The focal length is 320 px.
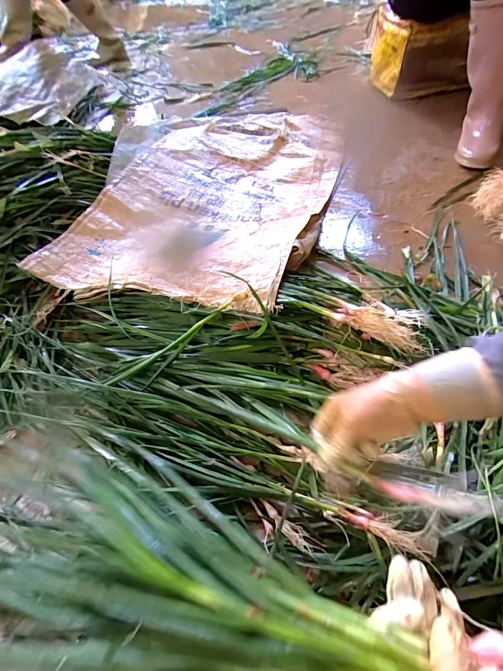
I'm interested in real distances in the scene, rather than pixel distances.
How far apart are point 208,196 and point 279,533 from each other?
2.631ft

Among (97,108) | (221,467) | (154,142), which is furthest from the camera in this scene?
(97,108)

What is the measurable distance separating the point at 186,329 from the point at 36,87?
5.146 ft

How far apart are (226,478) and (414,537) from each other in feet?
0.775

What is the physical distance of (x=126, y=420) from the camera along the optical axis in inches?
19.90

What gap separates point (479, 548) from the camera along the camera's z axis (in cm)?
35.1

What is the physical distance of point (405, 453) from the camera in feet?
1.426

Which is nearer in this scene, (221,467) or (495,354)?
(495,354)

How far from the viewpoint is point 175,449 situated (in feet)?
1.544

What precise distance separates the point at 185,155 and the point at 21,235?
0.509 metres

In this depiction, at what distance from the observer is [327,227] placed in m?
0.812

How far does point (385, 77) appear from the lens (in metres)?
1.120

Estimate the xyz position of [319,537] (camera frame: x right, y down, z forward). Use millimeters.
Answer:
(88, 258, 410)

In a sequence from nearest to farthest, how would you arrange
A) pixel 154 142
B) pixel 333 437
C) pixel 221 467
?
pixel 333 437
pixel 221 467
pixel 154 142

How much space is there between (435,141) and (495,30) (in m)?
0.249

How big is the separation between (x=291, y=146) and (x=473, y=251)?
613 millimetres

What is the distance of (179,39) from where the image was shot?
210.1cm

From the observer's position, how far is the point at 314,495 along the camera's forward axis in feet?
1.435

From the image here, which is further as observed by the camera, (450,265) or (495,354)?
(450,265)

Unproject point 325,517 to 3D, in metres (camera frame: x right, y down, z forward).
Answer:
(0.094, 0.229, 0.404)

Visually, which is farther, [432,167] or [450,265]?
[432,167]

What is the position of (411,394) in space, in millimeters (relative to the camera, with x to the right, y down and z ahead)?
(154, 57, 308)

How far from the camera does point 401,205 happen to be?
0.812 metres
